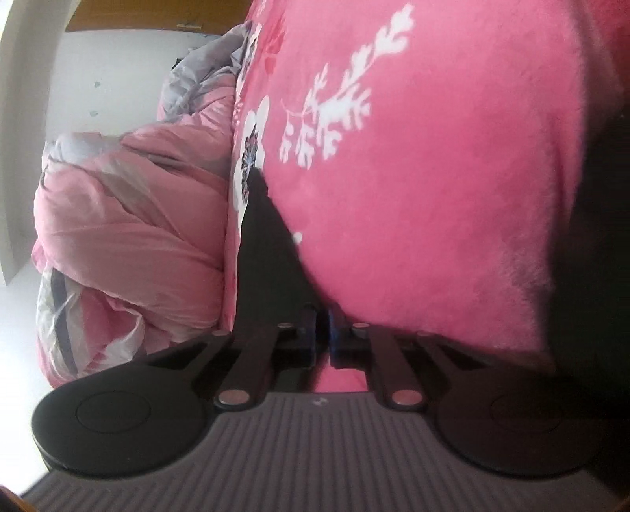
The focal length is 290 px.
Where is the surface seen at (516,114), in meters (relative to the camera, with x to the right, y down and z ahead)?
(0.057, -0.037, 0.065)

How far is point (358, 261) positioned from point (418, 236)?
0.131ft

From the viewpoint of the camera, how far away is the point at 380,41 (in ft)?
0.390

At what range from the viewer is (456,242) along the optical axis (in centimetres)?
8.9

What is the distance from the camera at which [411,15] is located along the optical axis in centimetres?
9.7

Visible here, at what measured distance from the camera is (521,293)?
67mm

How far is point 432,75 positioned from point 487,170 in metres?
0.044

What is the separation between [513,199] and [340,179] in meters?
0.097

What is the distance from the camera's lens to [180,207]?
1.824 ft

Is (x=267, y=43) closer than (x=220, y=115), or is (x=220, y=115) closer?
(x=267, y=43)

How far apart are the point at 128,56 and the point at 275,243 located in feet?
8.800

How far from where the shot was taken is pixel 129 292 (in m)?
0.482

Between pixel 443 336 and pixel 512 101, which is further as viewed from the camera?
pixel 443 336

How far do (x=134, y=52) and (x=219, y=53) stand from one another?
185.1cm

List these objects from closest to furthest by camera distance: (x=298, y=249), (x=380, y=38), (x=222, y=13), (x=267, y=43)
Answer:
(x=380, y=38) → (x=298, y=249) → (x=267, y=43) → (x=222, y=13)

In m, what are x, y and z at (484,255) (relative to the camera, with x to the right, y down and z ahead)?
(0.050, 0.003, 0.079)

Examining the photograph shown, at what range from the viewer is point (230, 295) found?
0.593 m

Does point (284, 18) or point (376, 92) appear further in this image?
point (284, 18)

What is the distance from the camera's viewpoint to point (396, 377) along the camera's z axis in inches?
2.53

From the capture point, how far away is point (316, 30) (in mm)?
211

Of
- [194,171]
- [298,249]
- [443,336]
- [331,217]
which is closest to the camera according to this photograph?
[443,336]

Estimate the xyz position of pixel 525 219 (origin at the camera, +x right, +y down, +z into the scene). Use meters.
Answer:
(0.057, -0.007, 0.067)

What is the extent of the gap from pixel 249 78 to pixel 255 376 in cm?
63.0
